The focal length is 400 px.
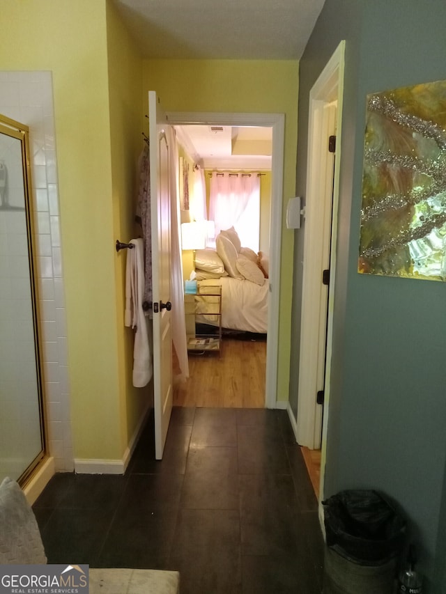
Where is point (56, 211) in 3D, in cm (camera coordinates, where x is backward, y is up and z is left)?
(-204, 43, 84)

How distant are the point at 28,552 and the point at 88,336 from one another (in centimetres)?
129

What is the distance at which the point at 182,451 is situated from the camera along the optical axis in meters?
2.51

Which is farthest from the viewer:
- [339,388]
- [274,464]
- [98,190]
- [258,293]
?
[258,293]

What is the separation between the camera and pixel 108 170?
200cm

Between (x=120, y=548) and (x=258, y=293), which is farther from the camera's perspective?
(x=258, y=293)

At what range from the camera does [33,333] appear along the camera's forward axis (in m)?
2.15

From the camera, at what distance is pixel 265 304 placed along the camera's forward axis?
4.65 metres

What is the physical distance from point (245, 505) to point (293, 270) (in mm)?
1574

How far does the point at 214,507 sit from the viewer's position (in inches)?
79.3

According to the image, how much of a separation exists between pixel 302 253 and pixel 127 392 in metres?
1.37

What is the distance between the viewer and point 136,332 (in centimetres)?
235

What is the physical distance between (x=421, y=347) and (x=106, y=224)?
60.2 inches

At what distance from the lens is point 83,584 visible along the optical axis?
1040 mm

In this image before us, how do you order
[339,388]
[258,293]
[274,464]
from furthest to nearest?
[258,293] → [274,464] → [339,388]

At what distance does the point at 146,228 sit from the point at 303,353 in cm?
122

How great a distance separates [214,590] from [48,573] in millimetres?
836

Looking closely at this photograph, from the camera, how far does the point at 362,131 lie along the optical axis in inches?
57.1

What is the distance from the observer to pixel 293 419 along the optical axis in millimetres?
2801

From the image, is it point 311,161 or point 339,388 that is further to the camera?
point 311,161

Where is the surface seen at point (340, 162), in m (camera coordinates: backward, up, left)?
(-1.70, 0.57, -0.49)

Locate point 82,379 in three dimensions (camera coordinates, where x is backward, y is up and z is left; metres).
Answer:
(-2.21, -0.45, 0.77)

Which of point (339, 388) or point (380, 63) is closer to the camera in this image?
point (380, 63)
